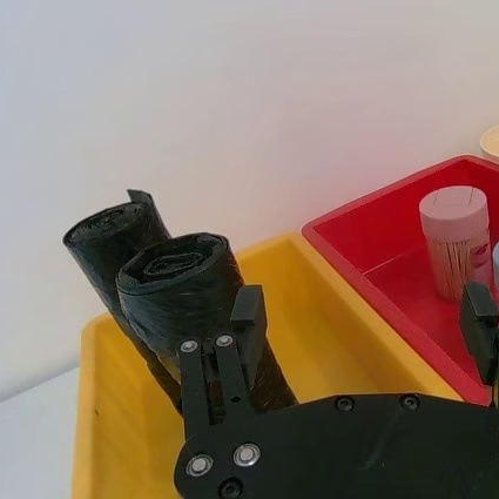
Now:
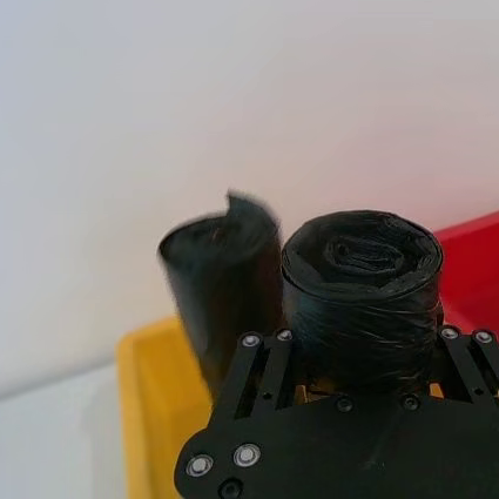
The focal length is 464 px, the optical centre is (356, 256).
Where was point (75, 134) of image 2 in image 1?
[8, 201]
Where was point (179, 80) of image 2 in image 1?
[84, 143]
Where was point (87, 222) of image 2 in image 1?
[35, 268]
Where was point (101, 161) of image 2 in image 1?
[34, 218]
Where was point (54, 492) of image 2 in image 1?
[33, 484]
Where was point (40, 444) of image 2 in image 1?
[23, 451]
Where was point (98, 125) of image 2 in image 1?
[25, 190]
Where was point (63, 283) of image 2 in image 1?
[27, 321]
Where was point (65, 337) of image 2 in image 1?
[38, 365]
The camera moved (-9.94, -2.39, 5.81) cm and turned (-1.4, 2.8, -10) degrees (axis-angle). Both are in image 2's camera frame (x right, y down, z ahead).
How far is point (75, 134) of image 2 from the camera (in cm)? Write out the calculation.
Same point in image 1: (8, 201)
Lens distortion: too large to triangulate
Depth: about 26.8 cm
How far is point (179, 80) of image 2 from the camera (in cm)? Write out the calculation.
Same point in image 1: (84, 143)
Lens distortion: small
With the camera's turn undone = (84, 143) rotated by (1.4, -2.8, 10) degrees = (76, 78)
Disparity in x = 76 - 179 = -103 px
Pixels from centre = 76 - 356 = -280 px
Depth = (focal length * move right - pixels from centre * move ahead) / disparity = (464 * (-9.94) - (-280) * 5.81) / (-103) = (-4612.16 - (-1626.8)) / (-103) = -2985.36 / (-103) = 29.0 cm
